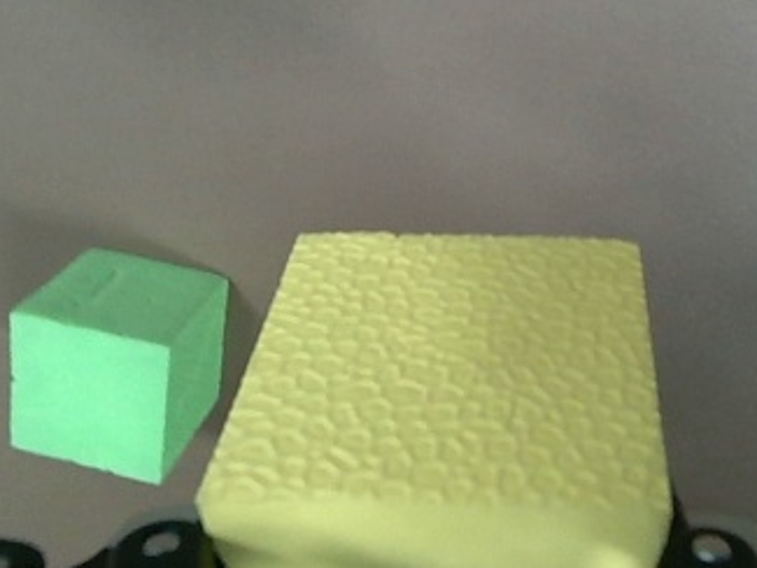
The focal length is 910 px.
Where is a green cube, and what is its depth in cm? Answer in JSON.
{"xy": [115, 364], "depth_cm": 32.6}
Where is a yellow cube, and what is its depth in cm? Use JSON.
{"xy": [441, 375], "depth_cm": 13.0}
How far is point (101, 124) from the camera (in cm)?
36.0
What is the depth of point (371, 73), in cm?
34.9
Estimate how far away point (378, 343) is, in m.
0.136
